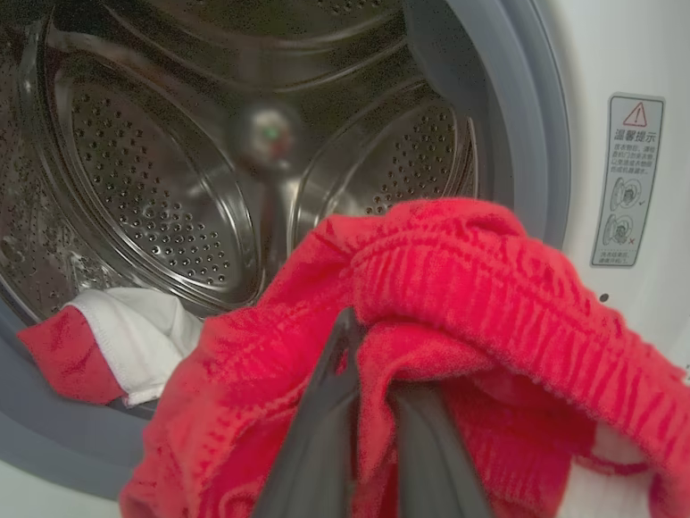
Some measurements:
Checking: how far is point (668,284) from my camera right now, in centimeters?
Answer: 21.4
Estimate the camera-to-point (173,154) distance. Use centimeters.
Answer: 53.6
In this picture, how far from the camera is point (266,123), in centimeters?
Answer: 51.3
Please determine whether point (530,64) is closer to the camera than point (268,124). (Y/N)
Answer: Y.
